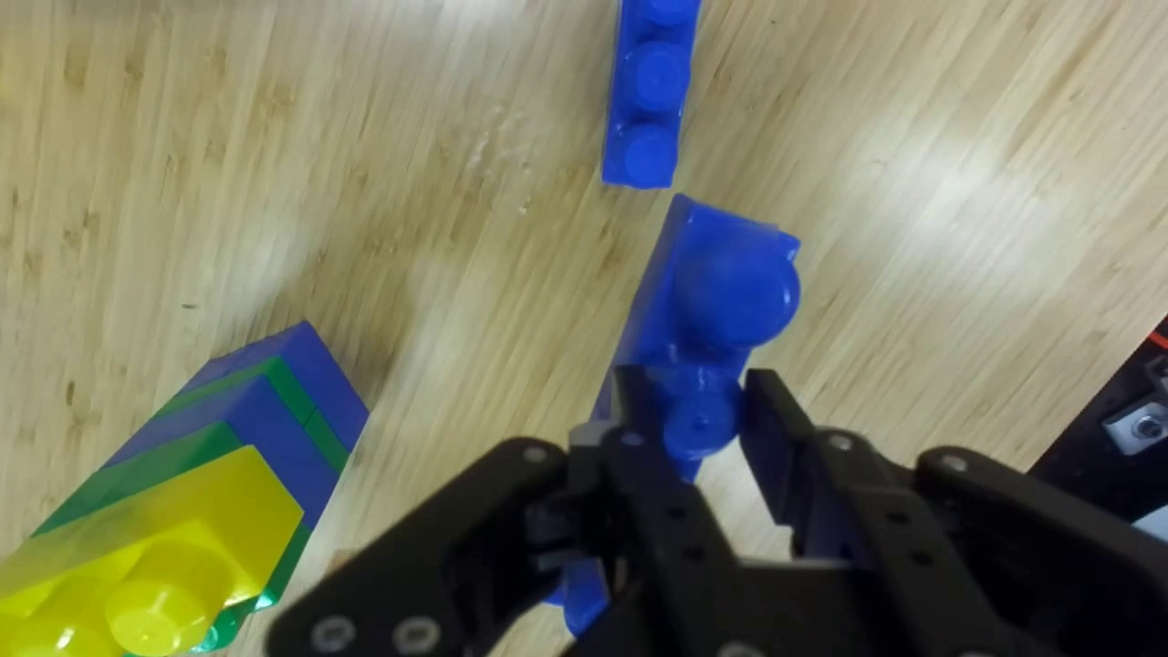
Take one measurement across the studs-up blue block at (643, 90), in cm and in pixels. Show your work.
Actual size ≈ 2.8 cm
Opposite edges: (611, 87), (685, 96)
Size in the image = √((685 - 611)² + (96 - 87)²) = 75 px
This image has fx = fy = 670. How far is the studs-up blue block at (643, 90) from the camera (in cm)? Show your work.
Depth = focal length × actual size / size in the image = 670 × 2.8 / 75 = 25.0 cm
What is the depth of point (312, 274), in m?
0.331
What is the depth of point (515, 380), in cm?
36.0
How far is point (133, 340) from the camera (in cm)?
34.5
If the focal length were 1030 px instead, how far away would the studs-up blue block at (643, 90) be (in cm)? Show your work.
Depth = focal length × actual size / size in the image = 1030 × 2.8 / 75 = 38.5 cm
